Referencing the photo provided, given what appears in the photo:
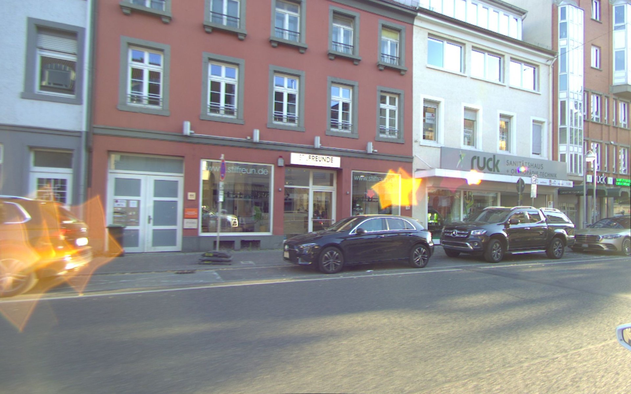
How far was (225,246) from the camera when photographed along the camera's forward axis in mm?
11282

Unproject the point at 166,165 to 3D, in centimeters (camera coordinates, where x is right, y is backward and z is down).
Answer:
(-503, -1074, -107)

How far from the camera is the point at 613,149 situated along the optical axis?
67.1ft

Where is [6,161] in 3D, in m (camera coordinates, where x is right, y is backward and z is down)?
(-8.57, -8.90, -1.01)

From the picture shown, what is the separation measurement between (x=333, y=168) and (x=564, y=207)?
14935mm

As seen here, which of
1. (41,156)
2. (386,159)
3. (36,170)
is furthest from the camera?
(386,159)

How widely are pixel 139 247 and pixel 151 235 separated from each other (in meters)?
0.48

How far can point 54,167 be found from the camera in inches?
373

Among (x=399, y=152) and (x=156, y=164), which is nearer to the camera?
(x=156, y=164)

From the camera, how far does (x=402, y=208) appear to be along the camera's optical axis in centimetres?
1406

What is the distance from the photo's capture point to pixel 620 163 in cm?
2112

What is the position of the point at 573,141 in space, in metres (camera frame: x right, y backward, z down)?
(14.66, -18.55, -3.19)

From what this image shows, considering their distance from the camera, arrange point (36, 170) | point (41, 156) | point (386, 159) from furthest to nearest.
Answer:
point (386, 159) → point (41, 156) → point (36, 170)

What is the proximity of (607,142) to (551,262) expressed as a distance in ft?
48.7

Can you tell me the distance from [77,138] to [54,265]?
17.6ft

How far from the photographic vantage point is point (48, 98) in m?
9.29

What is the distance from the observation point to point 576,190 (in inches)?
673

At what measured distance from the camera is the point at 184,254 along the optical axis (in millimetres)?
10428

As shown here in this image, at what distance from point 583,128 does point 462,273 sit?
1721cm

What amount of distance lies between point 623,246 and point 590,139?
384 inches

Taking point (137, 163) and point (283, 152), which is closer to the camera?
point (137, 163)

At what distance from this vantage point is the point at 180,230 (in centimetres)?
1061

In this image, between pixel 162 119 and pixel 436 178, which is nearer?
pixel 162 119
